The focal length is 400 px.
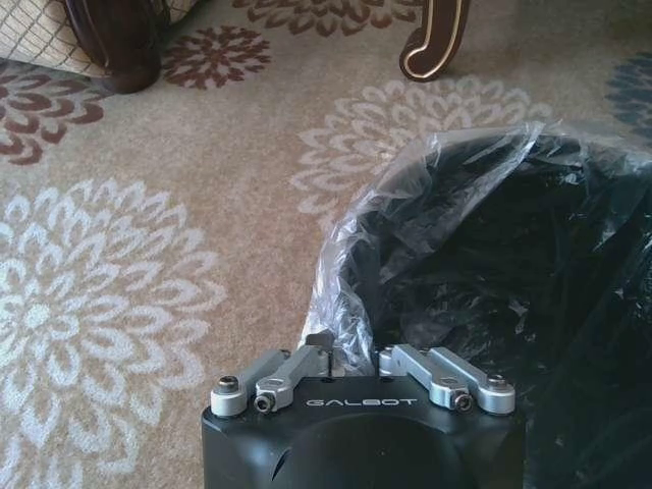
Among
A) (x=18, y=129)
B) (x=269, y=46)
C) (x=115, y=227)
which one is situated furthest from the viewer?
(x=269, y=46)

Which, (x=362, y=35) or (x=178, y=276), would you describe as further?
(x=362, y=35)

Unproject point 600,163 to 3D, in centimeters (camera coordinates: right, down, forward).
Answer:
(16.8, -5.4, 24.5)

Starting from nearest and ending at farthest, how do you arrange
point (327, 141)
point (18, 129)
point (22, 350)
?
point (22, 350) < point (327, 141) < point (18, 129)

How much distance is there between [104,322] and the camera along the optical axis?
1.591 ft

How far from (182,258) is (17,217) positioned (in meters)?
0.277

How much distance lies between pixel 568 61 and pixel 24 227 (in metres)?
0.943

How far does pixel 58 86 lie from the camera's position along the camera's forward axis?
2.501 ft

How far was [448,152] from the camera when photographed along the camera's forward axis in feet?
0.800

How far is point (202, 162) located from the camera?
0.630 m

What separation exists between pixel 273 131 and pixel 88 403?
1.513 feet

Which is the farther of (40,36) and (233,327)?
(40,36)

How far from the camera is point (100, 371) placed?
45.1 centimetres

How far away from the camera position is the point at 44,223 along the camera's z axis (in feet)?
1.894

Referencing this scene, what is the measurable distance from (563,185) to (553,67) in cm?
59.9

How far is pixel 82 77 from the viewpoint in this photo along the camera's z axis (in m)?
0.773

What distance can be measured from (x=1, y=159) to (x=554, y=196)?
2.631ft

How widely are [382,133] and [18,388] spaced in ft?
1.925

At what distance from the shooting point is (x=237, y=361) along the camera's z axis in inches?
17.74

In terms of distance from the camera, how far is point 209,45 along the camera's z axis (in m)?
0.818

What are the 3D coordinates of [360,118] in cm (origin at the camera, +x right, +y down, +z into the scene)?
(5.4, -22.0, 66.8)

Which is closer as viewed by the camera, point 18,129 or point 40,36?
point 40,36

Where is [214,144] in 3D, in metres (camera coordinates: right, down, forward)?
(-0.184, -0.173, 0.652)
